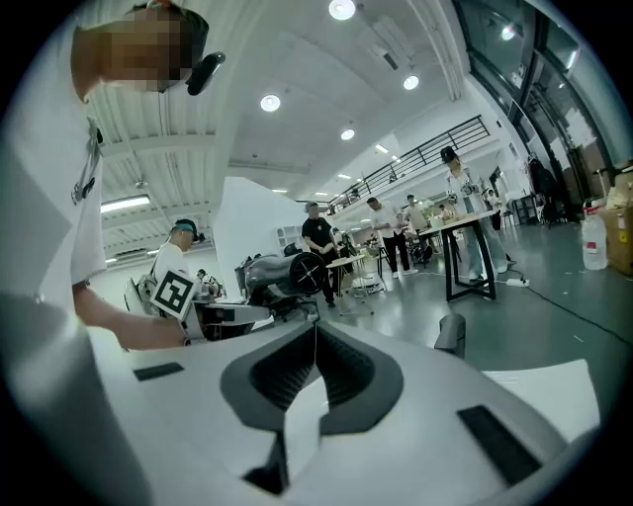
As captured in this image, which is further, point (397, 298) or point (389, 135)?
point (389, 135)

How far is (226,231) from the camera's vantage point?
2.857 meters

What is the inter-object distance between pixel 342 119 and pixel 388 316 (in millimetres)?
6730

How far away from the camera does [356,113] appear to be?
4.546 meters

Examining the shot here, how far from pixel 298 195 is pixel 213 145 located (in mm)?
7936

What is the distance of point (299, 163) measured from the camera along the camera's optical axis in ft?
22.774

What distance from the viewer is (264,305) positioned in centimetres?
25.0

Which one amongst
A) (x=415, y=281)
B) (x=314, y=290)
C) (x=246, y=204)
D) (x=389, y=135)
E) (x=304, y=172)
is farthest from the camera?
(x=304, y=172)

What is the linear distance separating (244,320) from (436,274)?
2715mm

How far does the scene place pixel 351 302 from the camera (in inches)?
82.42

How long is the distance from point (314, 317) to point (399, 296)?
45.50 inches

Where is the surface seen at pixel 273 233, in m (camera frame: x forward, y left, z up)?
(3.809, 1.182, 0.332)

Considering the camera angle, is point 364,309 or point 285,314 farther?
point 285,314

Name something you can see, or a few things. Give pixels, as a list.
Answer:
- dark-legged table [472,237]

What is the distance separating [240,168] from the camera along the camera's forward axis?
5873mm

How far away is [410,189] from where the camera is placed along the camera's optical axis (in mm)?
4957

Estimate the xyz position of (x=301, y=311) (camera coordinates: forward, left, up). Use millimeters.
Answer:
(2186, 265, -1026)

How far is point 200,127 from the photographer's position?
118.8 cm
